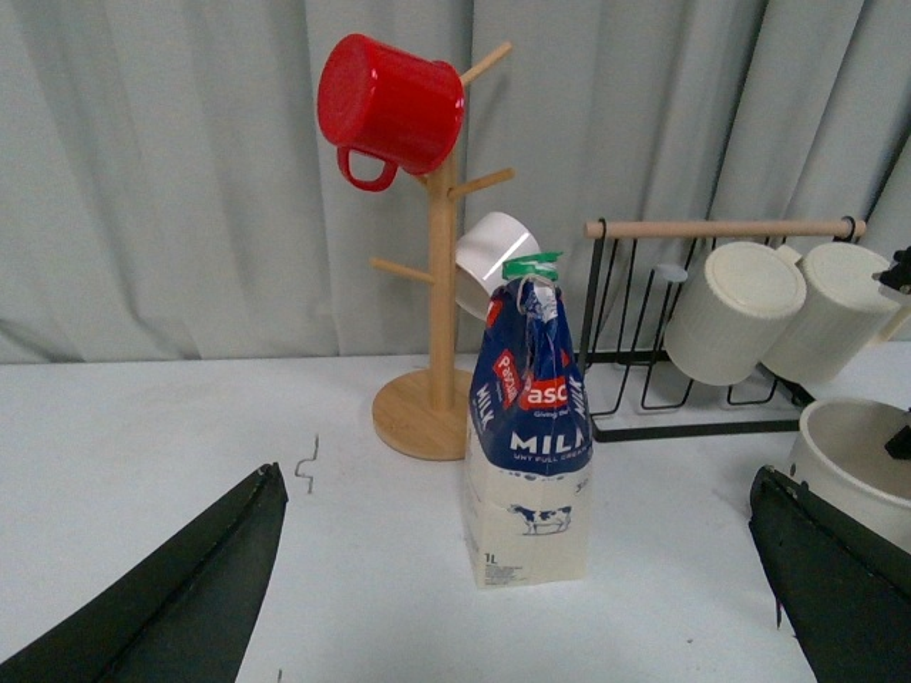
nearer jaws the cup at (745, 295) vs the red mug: red mug
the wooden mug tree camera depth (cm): 52
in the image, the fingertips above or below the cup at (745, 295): below
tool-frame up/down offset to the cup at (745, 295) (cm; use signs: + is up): -10
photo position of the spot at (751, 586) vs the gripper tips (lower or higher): lower
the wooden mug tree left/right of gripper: left
